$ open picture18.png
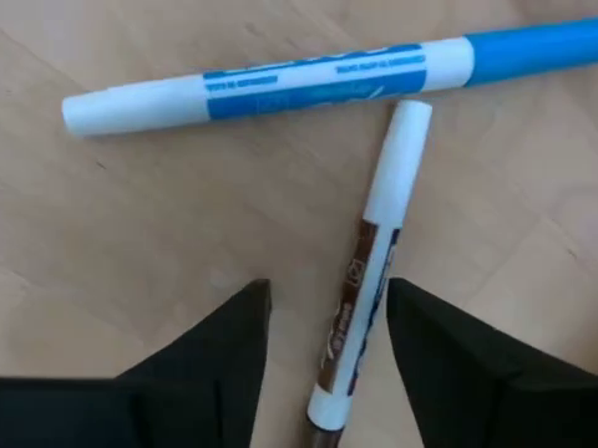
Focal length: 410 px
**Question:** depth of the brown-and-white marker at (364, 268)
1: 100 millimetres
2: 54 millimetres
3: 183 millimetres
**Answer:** 1

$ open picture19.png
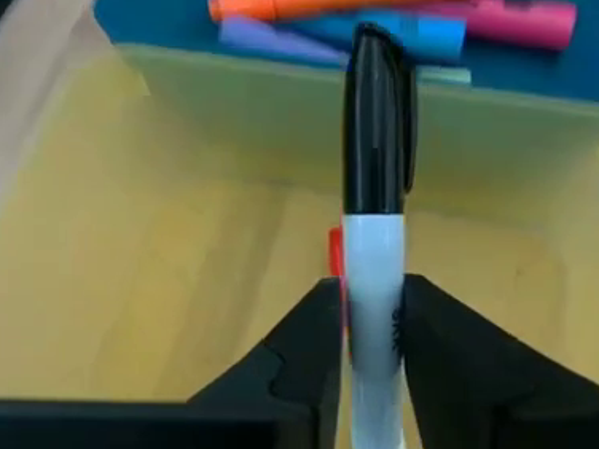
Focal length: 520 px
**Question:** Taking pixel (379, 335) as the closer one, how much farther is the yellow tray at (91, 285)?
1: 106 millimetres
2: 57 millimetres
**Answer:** 1

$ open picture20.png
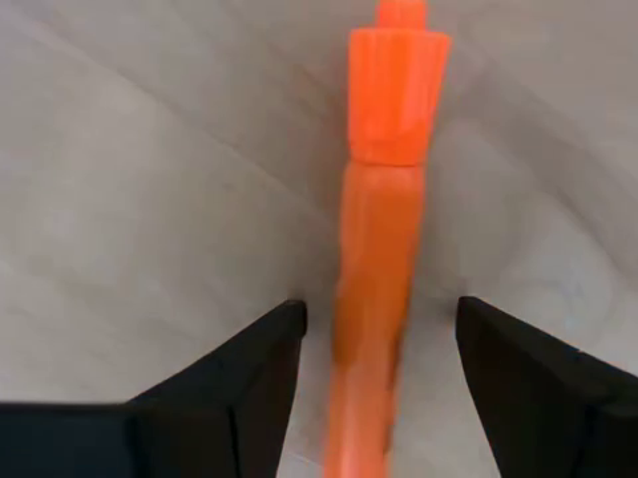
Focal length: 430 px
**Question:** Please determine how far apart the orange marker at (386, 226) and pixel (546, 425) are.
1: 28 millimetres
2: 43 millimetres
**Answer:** 2

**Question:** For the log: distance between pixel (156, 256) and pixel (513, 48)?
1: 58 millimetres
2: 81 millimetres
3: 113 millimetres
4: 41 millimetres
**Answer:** 2

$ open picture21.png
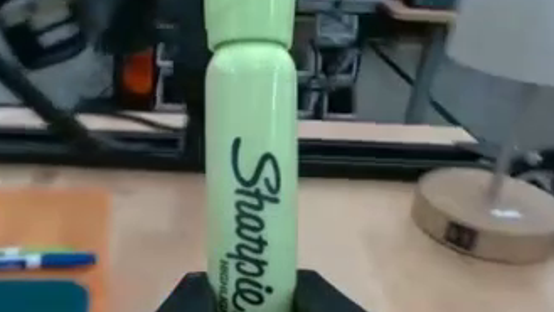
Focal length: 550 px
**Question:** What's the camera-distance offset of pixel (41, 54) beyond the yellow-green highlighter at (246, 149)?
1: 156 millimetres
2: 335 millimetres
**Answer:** 1

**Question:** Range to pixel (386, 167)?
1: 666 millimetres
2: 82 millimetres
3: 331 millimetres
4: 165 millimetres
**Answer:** 1

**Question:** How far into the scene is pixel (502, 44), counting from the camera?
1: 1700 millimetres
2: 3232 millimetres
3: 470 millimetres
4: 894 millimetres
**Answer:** 3

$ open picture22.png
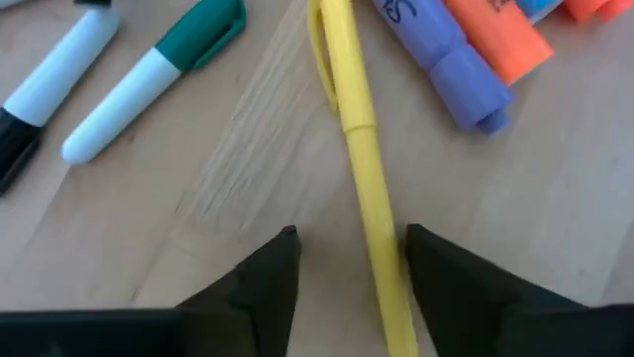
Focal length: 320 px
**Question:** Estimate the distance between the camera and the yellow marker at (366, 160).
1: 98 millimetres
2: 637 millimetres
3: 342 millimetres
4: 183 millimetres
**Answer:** 1

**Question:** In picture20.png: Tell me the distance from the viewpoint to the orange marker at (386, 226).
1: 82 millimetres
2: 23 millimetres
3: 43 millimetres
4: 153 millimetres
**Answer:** 1

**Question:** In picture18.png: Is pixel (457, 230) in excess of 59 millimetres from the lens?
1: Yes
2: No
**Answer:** 1

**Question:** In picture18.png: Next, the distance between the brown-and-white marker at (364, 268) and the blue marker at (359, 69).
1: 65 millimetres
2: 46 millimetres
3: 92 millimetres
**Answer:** 2

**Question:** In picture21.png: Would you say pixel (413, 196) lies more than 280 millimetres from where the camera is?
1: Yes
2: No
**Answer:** 1

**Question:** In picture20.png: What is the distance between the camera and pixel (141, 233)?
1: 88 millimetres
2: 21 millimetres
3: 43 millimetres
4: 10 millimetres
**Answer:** 1

